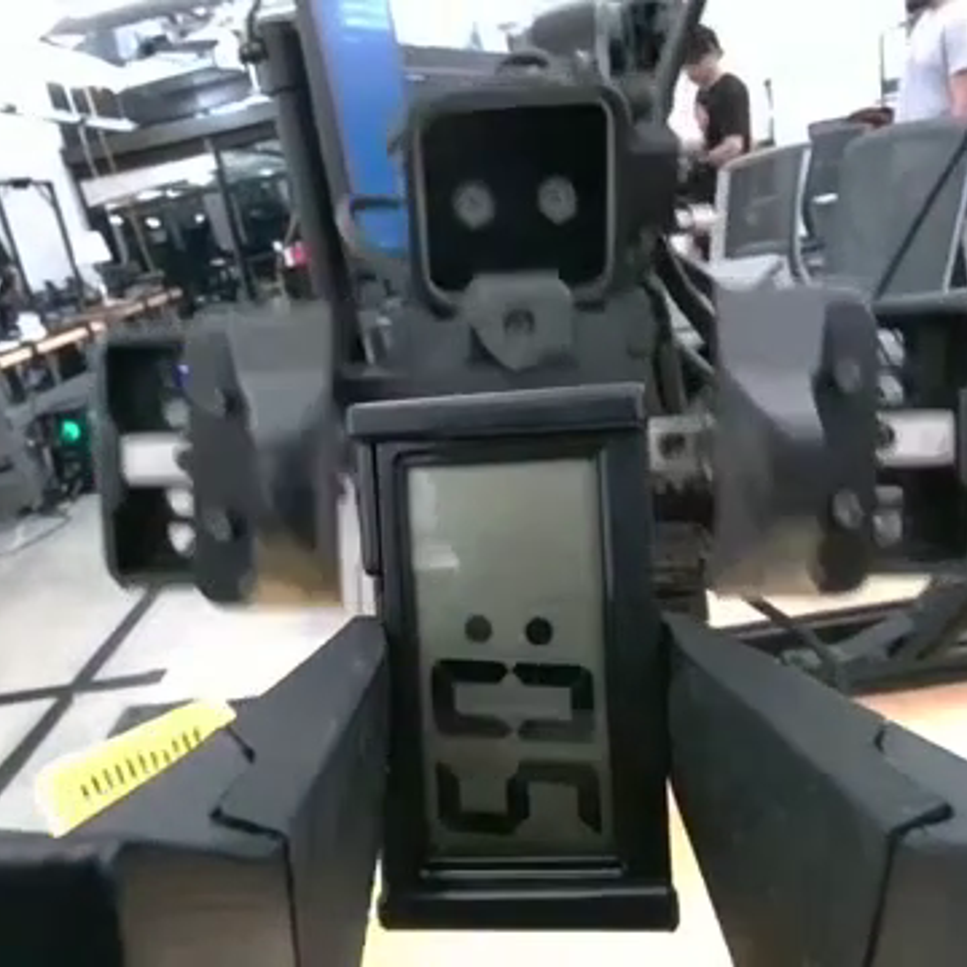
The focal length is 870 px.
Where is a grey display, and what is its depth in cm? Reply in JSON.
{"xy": [503, 586], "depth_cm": 9.7}
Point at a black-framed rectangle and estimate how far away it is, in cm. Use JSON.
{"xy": [503, 885], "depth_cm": 9.4}
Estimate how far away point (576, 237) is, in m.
0.190
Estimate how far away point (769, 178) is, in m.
2.753
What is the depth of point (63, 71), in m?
5.210
